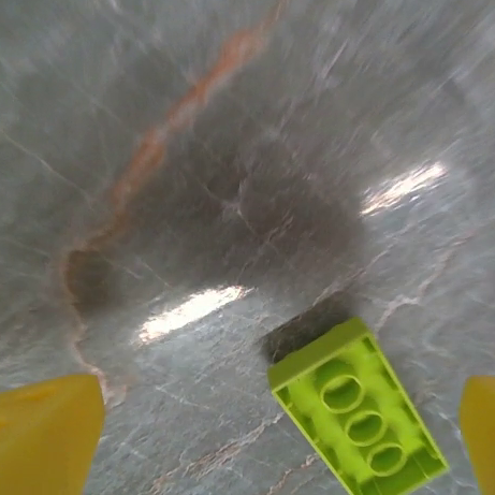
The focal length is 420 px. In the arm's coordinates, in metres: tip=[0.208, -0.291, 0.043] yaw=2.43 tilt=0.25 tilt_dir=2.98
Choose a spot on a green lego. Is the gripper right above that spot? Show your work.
Green lego: at (336, 387)
Where the gripper would land: (257, 325)
Error right in the image ≈ 0.021 m
Error up in the image ≈ -0.019 m
Image right, in the arm's axes = (cos(yaw), sin(yaw)) = (cos(2.43), sin(2.43)) = (-0.757, 0.653)
Image up, in the arm's axes = (-sin(yaw), cos(yaw)) = (-0.653, -0.757)
Move = error right · image right + error up · image up = 0.021 · (-0.757, 0.653) + (-0.019) · (-0.653, -0.757) = (-0.003, 0.028) m
Goal = tip + move = (0.208, -0.291) + (-0.003, 0.028) = (0.205, -0.263) m
Length of the move = √((-0.003)² + 0.028²) = 0.028 m
Lined up (within 0.02 m)? 0.028 ≥ 0.02, so no
